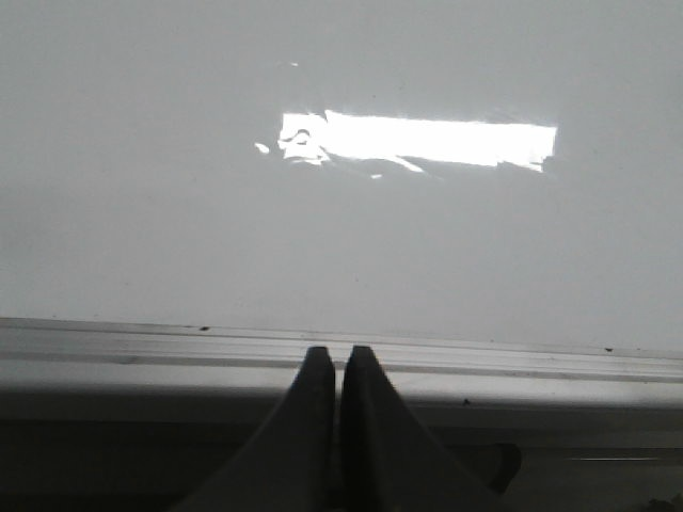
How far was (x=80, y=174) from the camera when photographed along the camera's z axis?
157 mm

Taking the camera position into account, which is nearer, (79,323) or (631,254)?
(79,323)

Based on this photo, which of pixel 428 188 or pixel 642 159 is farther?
pixel 642 159

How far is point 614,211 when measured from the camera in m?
0.196

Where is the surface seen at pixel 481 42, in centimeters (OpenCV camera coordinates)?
(5.3, -7.3, 19.9)

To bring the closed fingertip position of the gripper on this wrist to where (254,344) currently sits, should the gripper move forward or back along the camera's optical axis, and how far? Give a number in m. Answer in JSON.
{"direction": "forward", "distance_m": 0.041}

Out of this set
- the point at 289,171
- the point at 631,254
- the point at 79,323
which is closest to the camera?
the point at 79,323

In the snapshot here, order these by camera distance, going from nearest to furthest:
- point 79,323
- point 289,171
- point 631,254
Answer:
1. point 79,323
2. point 289,171
3. point 631,254

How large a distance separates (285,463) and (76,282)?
106 millimetres

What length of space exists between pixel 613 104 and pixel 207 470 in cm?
19.9

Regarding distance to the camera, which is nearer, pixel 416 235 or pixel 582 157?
pixel 416 235

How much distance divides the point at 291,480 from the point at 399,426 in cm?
2.1

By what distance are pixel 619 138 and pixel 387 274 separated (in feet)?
0.359

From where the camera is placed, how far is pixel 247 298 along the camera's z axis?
160 mm

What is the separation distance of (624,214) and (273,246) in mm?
130

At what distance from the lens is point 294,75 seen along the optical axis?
0.180 meters

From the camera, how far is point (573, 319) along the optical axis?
18.2 centimetres

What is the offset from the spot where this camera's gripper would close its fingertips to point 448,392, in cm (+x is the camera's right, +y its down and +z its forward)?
(3.3, 1.6, 4.7)

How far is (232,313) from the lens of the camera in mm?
158

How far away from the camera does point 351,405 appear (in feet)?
0.314

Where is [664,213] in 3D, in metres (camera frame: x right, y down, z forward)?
(0.122, -0.008, 0.200)

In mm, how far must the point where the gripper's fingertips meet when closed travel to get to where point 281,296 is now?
51

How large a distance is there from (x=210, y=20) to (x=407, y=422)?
148mm

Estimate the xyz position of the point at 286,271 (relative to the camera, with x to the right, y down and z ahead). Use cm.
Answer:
(-1.7, 1.1, 16.4)

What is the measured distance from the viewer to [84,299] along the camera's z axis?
150mm

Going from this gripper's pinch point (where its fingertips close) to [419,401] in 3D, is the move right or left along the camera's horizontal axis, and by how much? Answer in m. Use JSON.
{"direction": "right", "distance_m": 0.024}

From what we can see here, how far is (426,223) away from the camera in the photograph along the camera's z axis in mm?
178
